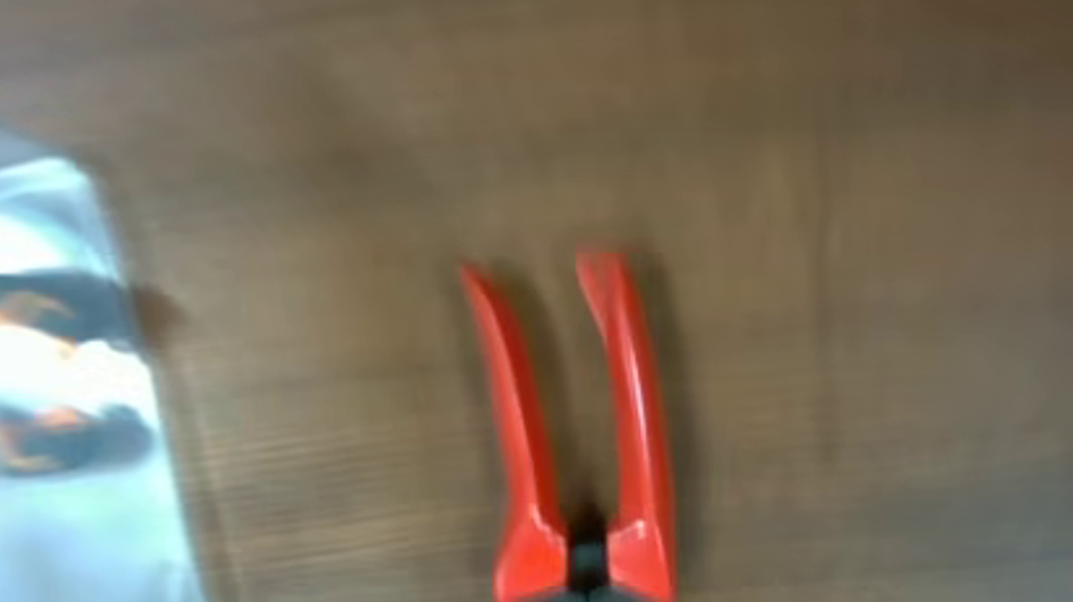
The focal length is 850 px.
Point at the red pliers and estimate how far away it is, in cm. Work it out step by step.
Position in the image: (584, 587)
Opposite edges: (497, 562), (673, 545)
Span in pixels = √((673 − 497)² + (562 − 545)²) = 177 px
Actual span ≈ 4.9 cm
Depth = focal length × actual span / span in pixels = 850 × 4.9 / 177 = 23.5 cm
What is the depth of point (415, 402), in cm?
24.5
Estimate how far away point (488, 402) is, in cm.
24.4
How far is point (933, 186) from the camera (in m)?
0.236
